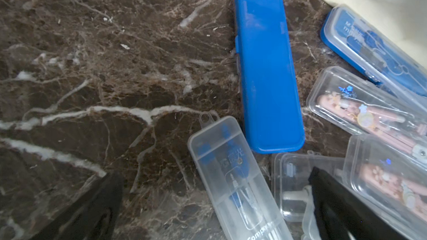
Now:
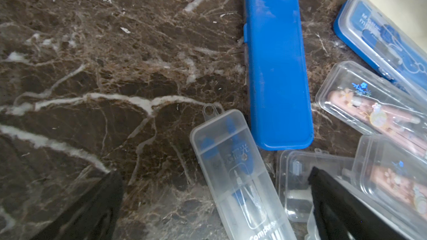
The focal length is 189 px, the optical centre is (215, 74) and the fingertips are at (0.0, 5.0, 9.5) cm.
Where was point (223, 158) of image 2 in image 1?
[219, 162]
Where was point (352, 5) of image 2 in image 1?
[336, 14]
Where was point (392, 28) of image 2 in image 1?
[375, 34]
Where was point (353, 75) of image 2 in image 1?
[340, 79]
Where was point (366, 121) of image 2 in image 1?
[354, 122]
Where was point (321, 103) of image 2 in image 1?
[311, 107]
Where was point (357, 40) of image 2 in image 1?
[343, 46]
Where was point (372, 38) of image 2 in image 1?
[357, 44]
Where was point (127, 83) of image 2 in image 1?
[128, 96]
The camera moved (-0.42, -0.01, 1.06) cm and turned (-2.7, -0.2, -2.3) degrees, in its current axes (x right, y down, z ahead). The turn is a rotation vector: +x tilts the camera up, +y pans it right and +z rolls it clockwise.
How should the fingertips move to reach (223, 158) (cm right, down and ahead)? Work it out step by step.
Same point in image 1: (219, 162)
Lens distortion: small
With the camera's turn undone = (219, 162) rotated by (2.7, 0.2, 2.3) degrees = (216, 151)
Shift in x = 216 - 223 = -7 px, too small to triangulate
Depth by eye ≈ 13.1 cm
Right of the camera ≈ 0.5 cm
Down from the camera ≈ 5.4 cm
Offset = (right, down, depth) - fingertips = (0.5, 5.4, 13.1) - (0.0, 5.0, 9.5) = (0.5, 0.4, 3.6) cm
Is that point where the fingertips would close? no
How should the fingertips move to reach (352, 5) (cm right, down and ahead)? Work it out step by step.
Same point in image 1: (336, 14)
Lens distortion: small
With the camera's turn undone = (336, 14) rotated by (2.7, 0.2, 2.3) degrees = (341, 9)
Shift in x = 341 - 352 = -11 px
Pixels from centre = 341 - 215 = 126 px
Depth = (focal length · move right - pixels from centre · move ahead) / shift = (189 · (-0.42) - 126 · 1.06) / (-11) = (-79.38 - 133.56) / (-11) = -212.94 / (-11) = 19.4 cm
Right of the camera ≈ 14.1 cm
Down from the camera ≈ -6.7 cm
Offset = (right, down, depth) - fingertips = (14.1, -6.7, 19.4) - (0.0, 5.0, 9.5) = (14.1, -11.7, 9.9) cm
Is that point where the fingertips would close? no
